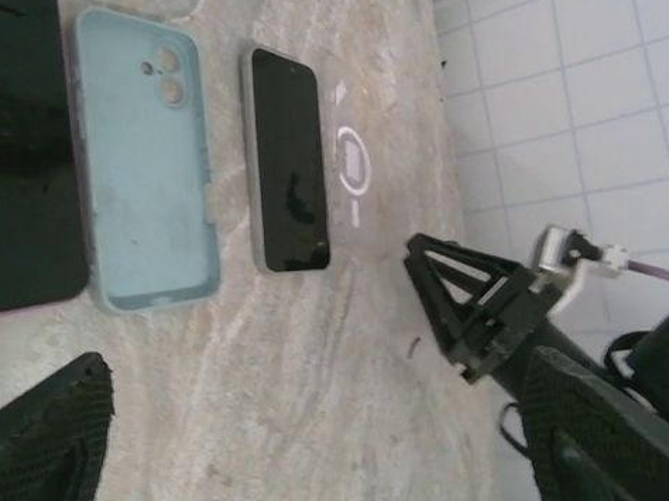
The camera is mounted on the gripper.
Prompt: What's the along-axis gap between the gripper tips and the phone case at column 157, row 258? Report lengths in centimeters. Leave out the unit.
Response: 16.3

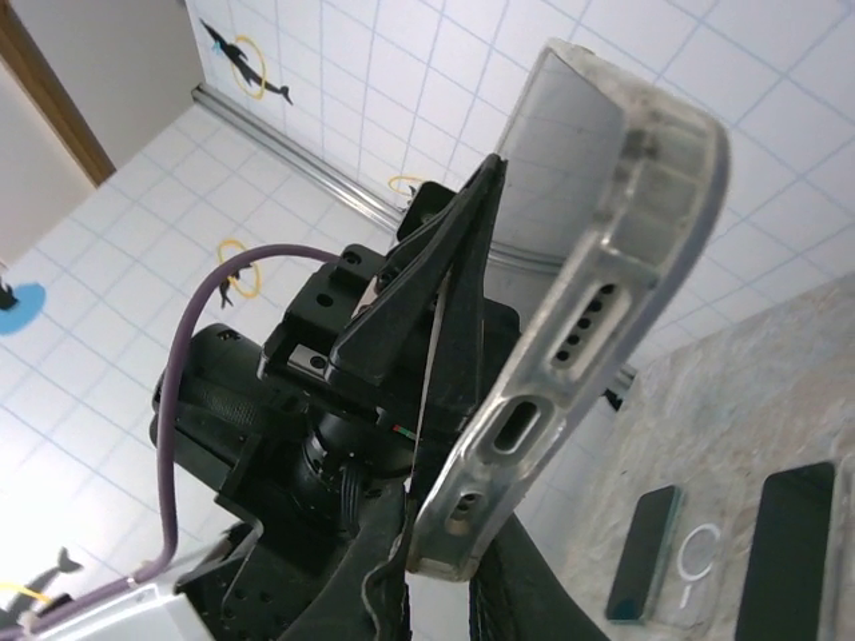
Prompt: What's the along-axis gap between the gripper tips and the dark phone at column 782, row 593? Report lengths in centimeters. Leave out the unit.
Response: 17.4

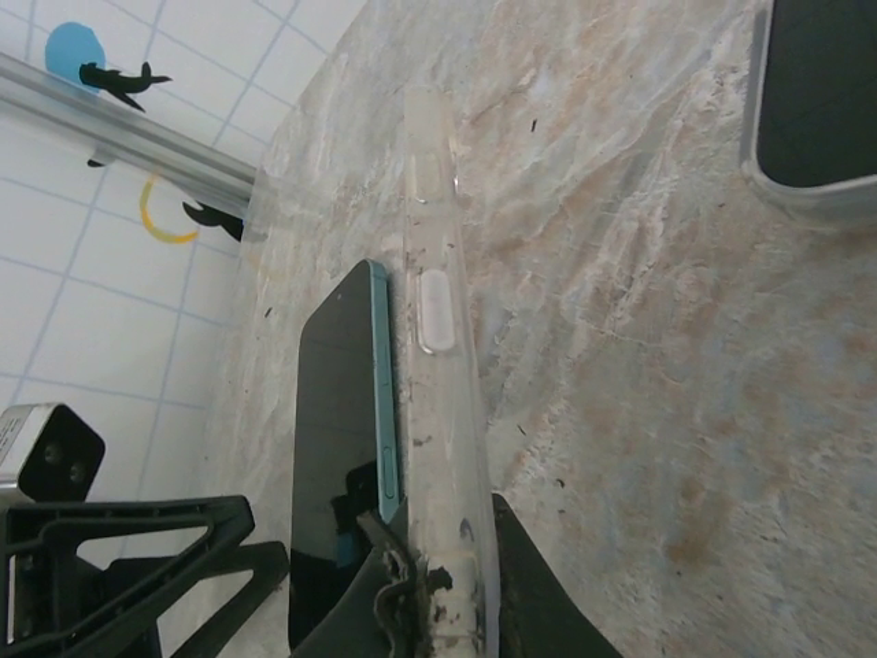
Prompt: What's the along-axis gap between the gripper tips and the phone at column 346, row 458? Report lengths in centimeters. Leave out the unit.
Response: 8.6

